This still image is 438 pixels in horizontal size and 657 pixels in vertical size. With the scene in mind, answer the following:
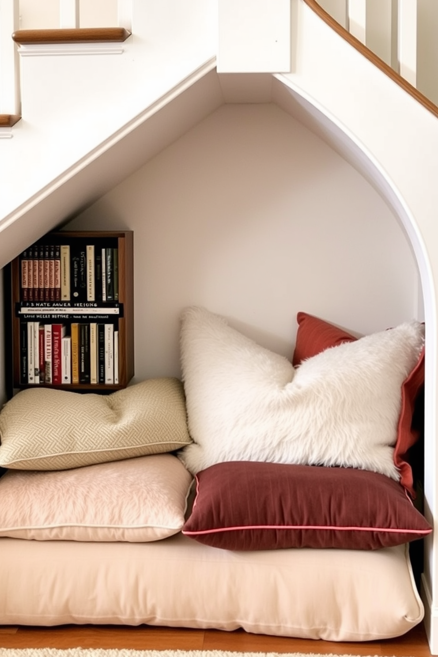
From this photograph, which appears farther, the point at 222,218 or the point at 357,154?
the point at 222,218

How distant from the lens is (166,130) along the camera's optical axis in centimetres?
234

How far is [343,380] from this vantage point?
2.17 m

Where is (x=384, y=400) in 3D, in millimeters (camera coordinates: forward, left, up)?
(2166, -512, -222)

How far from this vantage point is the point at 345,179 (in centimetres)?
262

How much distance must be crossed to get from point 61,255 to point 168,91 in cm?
84

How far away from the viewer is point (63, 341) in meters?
2.55

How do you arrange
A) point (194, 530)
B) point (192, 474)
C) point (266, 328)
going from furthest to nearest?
1. point (266, 328)
2. point (192, 474)
3. point (194, 530)

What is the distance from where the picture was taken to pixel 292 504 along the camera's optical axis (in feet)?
6.31

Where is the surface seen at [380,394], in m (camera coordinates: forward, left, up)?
(2.16, -0.50, -0.21)

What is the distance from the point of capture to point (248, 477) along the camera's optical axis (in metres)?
1.99

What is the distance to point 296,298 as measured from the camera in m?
2.67

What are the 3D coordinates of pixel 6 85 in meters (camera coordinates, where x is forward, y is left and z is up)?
(1.95, 0.59, 0.68)

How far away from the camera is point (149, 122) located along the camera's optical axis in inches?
80.4

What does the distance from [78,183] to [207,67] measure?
533 millimetres

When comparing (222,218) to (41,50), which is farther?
(222,218)

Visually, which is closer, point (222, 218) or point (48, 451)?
point (48, 451)

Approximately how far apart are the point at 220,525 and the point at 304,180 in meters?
1.35

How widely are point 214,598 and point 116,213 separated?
146cm

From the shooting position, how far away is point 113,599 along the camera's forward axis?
1952 mm

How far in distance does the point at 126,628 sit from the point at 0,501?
1.69ft

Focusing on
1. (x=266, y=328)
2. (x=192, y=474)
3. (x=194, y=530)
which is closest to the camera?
(x=194, y=530)

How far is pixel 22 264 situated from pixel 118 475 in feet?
2.88
